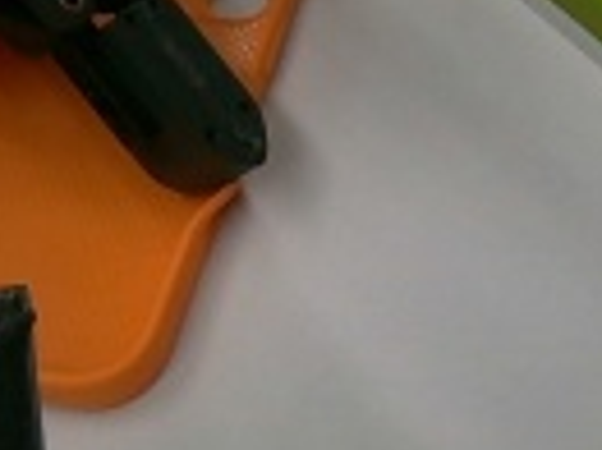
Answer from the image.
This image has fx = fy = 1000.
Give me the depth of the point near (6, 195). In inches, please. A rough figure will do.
9 inches

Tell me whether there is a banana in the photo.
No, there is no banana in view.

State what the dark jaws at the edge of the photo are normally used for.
Gripping and picking up objects.

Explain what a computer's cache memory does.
It keeps frequently used data close to the processor so it can be accessed quickly.

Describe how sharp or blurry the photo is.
Blurry and low resolution.

